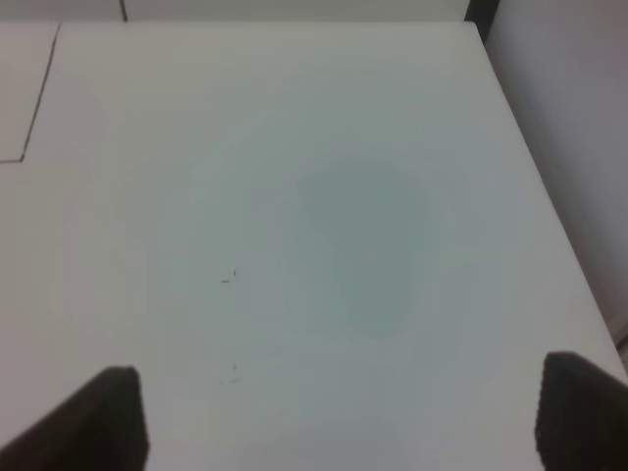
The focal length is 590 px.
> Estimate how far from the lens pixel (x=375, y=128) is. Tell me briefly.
Looks like 23.8in.
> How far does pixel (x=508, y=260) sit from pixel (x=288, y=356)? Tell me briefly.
Close to 8.2in.
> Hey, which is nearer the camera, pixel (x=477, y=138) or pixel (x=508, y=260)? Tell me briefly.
Pixel (x=508, y=260), it seems.
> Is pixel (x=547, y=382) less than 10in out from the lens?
Yes.
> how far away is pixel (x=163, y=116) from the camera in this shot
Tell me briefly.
It's 23.5in away.
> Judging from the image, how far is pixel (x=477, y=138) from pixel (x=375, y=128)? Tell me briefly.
Around 4.1in, point to point.
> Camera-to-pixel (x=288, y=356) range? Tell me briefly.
17.5in or so.
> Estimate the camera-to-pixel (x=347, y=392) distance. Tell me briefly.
Around 16.9in.
